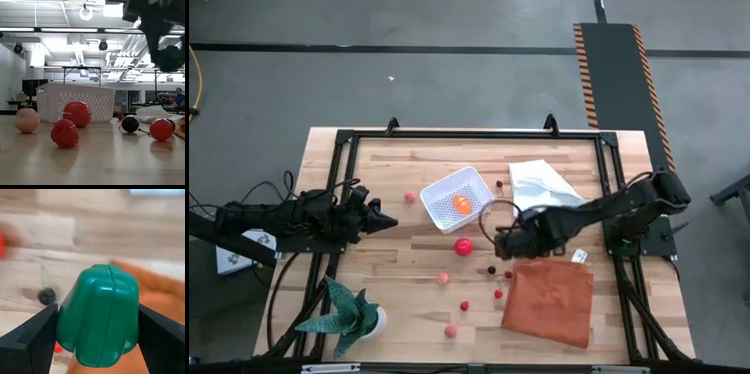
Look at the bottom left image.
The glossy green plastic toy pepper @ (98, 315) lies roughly 1 inch from the fingertips.
